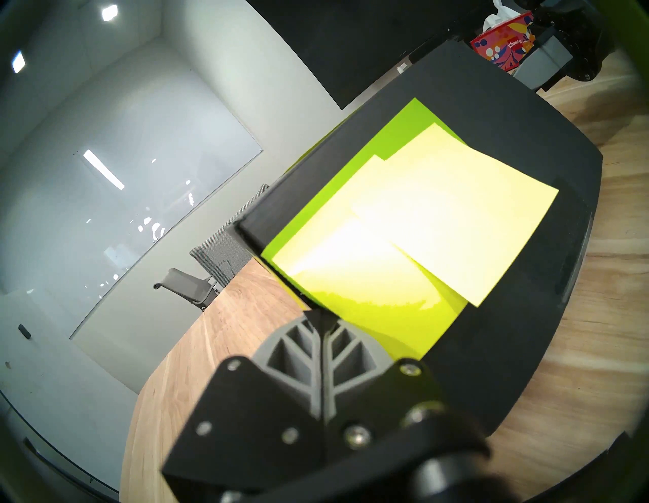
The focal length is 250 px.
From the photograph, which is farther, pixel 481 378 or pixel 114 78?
pixel 114 78

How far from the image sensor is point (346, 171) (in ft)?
0.42

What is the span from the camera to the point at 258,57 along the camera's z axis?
1744mm

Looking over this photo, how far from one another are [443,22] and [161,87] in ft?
8.96

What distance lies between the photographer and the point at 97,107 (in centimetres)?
193.9

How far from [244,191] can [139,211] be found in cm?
105.7

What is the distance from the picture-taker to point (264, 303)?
47.1 centimetres

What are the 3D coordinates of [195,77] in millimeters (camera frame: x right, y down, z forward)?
(-1392, -1882, 2383)

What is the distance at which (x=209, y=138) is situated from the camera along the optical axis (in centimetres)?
247.3

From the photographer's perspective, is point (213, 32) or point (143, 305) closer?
point (213, 32)

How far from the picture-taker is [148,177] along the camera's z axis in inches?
87.12

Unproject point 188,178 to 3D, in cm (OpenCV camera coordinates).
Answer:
(-136.1, -71.6, 238.4)

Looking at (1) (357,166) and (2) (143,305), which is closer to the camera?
(1) (357,166)

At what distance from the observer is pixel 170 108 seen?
228.3cm

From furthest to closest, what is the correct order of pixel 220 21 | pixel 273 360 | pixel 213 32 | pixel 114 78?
pixel 114 78 > pixel 213 32 > pixel 220 21 > pixel 273 360

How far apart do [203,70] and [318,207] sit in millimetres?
3106

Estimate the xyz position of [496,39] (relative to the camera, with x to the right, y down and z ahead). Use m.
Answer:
(0.451, -0.547, 0.494)

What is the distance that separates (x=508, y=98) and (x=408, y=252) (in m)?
0.14

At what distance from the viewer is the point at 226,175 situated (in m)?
2.55

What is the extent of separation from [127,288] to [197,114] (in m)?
1.90

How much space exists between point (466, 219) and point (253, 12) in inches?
84.67

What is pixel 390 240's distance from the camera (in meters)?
0.12

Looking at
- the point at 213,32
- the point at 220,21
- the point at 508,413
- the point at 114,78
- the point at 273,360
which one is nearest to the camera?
the point at 273,360
